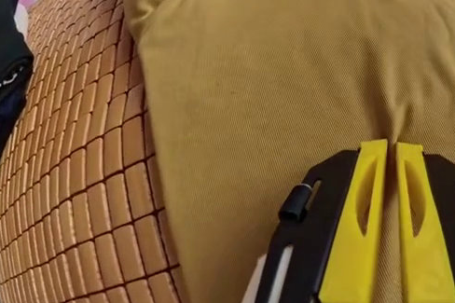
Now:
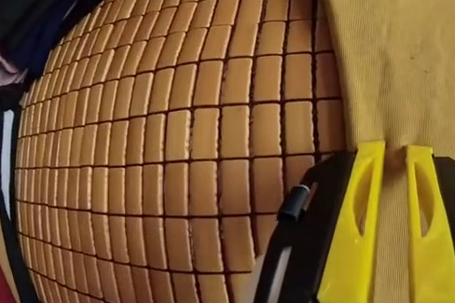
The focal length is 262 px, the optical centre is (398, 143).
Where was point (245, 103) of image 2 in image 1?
[97, 181]
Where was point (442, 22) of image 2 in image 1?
[253, 34]
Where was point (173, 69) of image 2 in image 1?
[56, 167]
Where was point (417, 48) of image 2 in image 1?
[225, 71]
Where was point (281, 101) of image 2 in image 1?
[119, 170]
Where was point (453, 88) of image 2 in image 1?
[265, 98]
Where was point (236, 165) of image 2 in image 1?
[99, 240]
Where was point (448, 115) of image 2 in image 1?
[262, 130]
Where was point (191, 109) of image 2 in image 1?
[68, 198]
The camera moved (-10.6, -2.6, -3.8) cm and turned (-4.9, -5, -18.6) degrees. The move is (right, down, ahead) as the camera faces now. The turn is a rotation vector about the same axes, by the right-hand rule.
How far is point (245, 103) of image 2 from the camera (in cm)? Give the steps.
Same point in image 1: (97, 181)
Lens distortion: too large to triangulate
Depth ≈ 17.5 cm
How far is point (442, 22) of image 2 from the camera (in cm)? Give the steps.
Same point in image 1: (253, 34)
Lens distortion: too large to triangulate
Depth ≈ 22.3 cm
